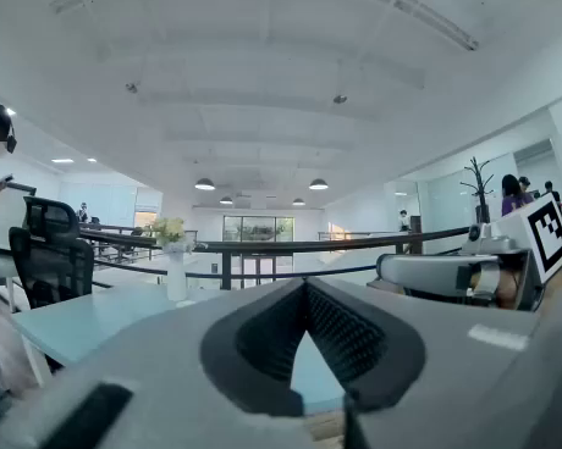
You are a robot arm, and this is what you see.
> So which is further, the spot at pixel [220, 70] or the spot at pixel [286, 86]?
the spot at pixel [286, 86]
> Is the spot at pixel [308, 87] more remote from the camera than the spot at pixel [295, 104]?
no
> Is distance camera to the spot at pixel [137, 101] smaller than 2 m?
no
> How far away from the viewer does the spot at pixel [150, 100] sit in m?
2.91 m
